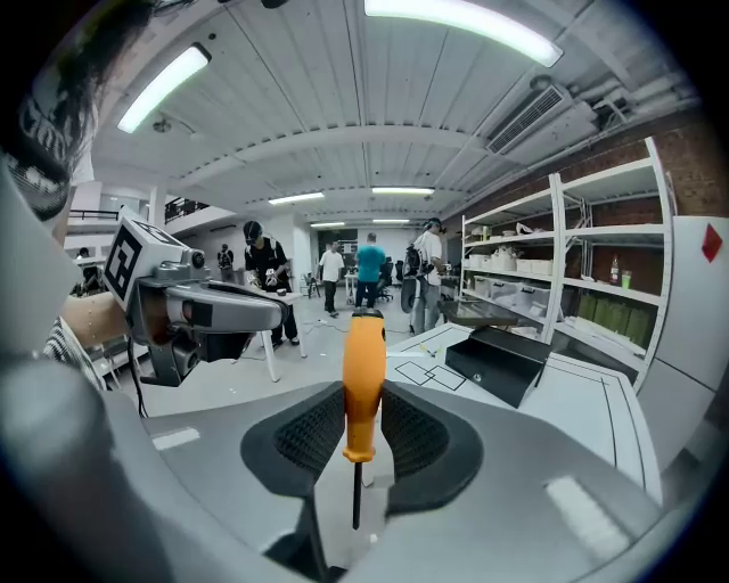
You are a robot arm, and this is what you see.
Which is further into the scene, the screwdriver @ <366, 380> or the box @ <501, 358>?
The box.
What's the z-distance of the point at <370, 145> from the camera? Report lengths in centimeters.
215.4 centimeters.
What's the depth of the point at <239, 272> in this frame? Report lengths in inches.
194.9 inches.
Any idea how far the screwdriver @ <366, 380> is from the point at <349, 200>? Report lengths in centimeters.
520.0 centimeters.
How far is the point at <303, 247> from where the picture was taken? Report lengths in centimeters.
558.4 centimeters.
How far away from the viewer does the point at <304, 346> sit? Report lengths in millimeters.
1929 millimeters.
